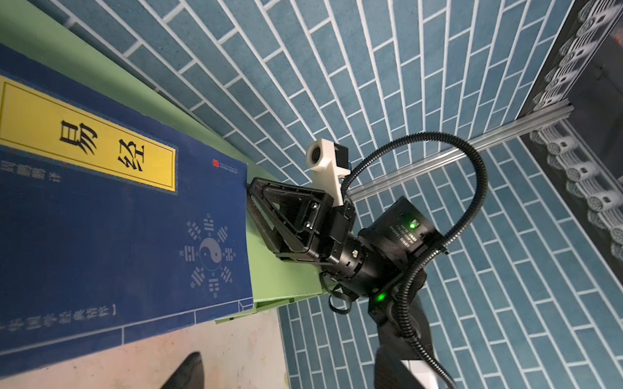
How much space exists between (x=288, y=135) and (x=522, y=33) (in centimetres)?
46.5

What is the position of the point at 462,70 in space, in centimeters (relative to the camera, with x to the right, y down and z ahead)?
(30.0, -23.0, 57.6)

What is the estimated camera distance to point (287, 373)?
78.2cm

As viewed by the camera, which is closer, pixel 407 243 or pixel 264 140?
pixel 407 243

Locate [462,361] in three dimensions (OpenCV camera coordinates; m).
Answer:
(0.379, 0.398, 0.689)

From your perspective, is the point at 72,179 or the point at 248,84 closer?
the point at 72,179

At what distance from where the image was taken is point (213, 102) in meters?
0.481

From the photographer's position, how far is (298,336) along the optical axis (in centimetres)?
86.2

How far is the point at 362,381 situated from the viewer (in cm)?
75.2

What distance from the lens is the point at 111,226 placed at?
0.422ft

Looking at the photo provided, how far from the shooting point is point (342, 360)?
0.791 m

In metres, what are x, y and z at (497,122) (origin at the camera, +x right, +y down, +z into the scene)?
(0.500, -0.181, 0.782)

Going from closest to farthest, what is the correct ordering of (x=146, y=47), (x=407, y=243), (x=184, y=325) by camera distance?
1. (x=184, y=325)
2. (x=407, y=243)
3. (x=146, y=47)

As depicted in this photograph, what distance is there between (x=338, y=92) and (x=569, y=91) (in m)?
0.628

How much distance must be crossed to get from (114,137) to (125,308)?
8.9 centimetres

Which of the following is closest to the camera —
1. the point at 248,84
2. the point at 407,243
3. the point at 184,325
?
the point at 184,325

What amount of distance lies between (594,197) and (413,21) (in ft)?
2.072

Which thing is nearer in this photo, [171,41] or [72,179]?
[72,179]

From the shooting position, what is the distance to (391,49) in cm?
48.6

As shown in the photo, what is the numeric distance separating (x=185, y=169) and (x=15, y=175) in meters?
0.094

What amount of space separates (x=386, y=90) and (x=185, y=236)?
1.680 ft

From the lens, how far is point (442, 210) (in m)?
0.821

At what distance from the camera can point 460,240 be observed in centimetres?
77.8
